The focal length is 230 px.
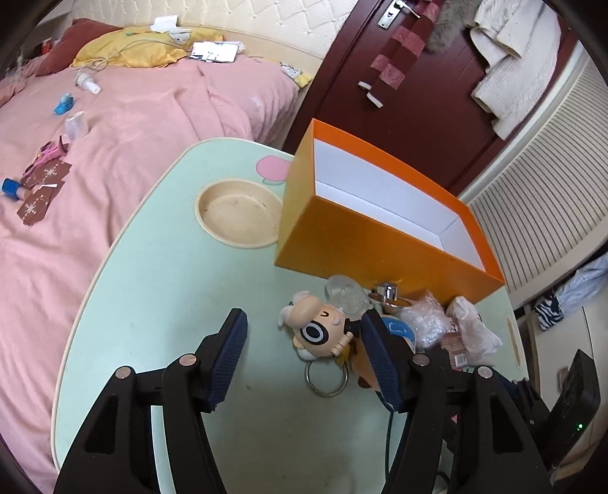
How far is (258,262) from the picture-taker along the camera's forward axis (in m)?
0.162

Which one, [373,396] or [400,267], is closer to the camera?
[373,396]

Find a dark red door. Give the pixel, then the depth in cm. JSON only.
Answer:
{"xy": [418, 95], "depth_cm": 63.6}

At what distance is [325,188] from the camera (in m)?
0.245

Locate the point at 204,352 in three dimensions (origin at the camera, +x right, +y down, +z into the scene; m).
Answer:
(-0.037, 0.037, 0.078)

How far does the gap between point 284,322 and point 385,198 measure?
19.9 cm

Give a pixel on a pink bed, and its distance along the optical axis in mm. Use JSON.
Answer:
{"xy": [132, 113], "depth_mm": 270}

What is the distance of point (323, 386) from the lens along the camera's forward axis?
4.98 inches

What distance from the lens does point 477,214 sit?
777 mm

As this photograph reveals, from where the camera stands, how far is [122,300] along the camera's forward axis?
4.18 inches

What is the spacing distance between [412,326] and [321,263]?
0.083 metres

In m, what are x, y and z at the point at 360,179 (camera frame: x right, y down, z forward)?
(0.065, -0.083, 0.244)

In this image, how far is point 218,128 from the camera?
32.7 cm

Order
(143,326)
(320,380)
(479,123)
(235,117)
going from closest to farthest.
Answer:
(143,326) < (320,380) < (235,117) < (479,123)

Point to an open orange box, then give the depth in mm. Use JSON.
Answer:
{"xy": [364, 243], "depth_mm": 141}

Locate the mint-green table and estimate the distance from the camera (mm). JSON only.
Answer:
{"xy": [171, 284], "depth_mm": 126}

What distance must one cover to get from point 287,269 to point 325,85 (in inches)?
32.73

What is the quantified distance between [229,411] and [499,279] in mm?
279

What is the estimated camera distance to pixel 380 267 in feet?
0.524

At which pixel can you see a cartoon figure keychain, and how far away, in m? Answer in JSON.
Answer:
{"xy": [319, 330], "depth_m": 0.119}

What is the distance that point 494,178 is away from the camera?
0.711 meters

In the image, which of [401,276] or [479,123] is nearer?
[401,276]
